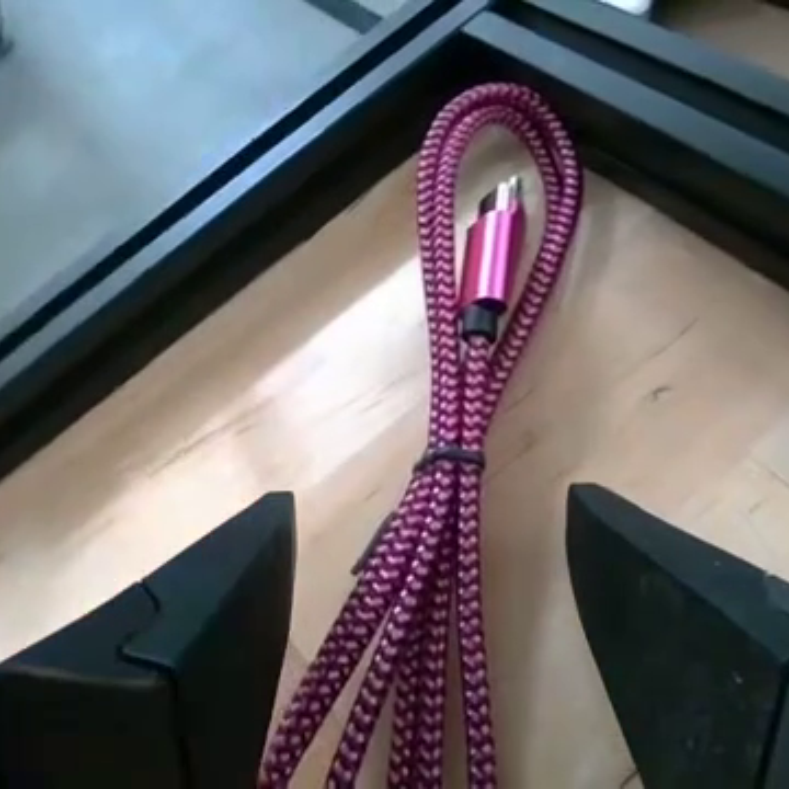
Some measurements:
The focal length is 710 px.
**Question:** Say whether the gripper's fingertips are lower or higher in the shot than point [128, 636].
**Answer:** Higher.

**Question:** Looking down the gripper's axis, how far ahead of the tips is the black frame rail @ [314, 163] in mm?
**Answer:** 75mm.

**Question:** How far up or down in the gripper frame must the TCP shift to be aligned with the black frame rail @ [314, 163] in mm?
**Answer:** 48mm up.

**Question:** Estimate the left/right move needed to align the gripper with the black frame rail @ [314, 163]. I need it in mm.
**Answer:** 24mm to the left.

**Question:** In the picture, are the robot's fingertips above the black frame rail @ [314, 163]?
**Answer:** No.

